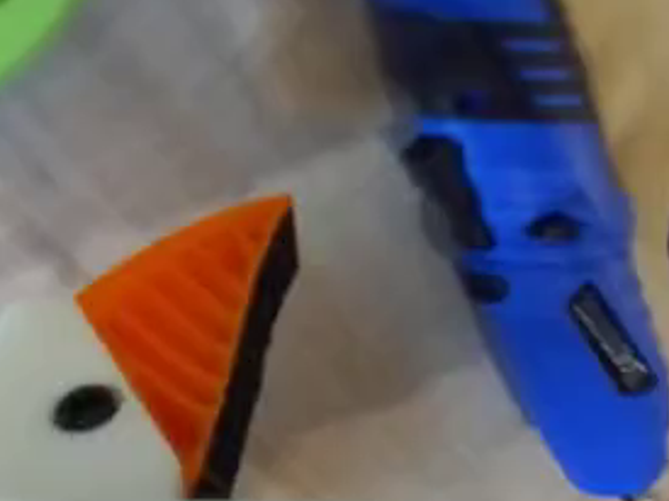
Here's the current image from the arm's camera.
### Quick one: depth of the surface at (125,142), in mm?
about 213 mm

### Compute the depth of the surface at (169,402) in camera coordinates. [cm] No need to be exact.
about 16 cm

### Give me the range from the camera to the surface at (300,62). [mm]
about 222 mm

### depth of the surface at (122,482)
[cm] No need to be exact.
about 14 cm

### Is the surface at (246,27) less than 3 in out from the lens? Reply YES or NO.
NO

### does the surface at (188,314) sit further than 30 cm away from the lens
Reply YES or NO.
NO

